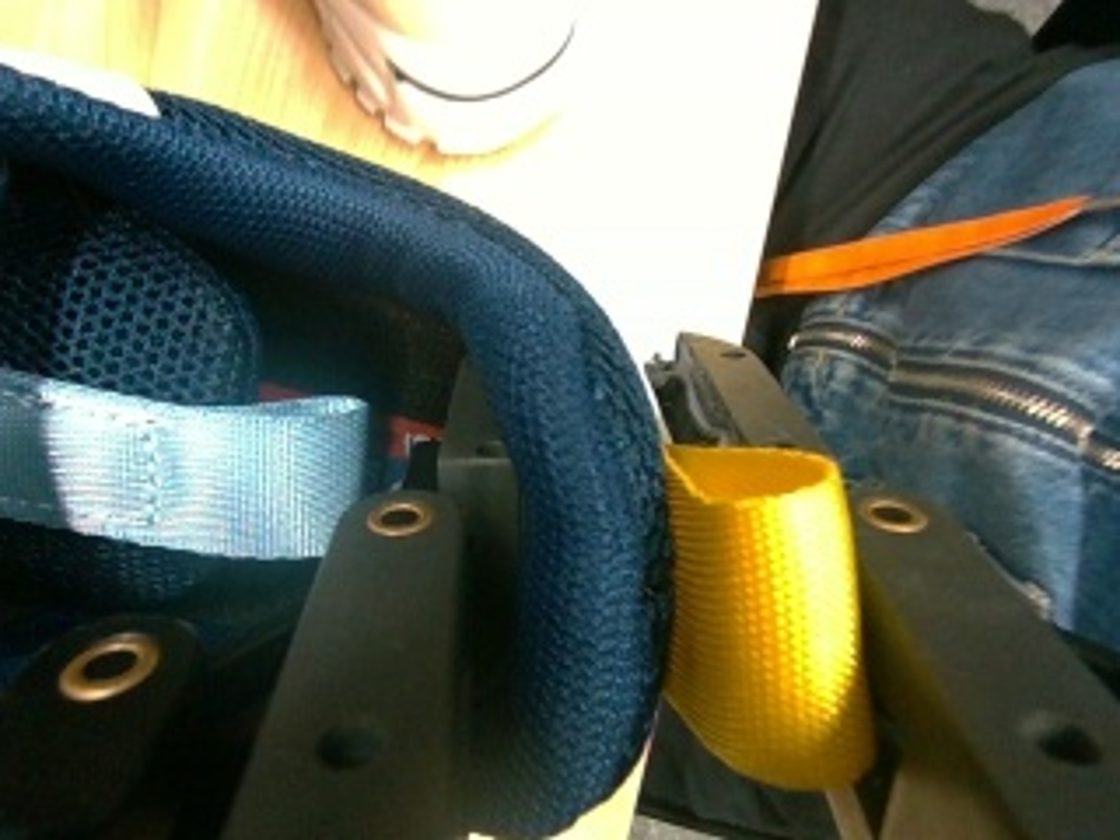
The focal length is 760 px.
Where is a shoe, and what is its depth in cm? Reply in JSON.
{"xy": [453, 64], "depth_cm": 22.6}
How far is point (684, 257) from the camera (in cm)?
27.5
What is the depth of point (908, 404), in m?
0.294
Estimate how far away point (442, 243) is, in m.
0.091
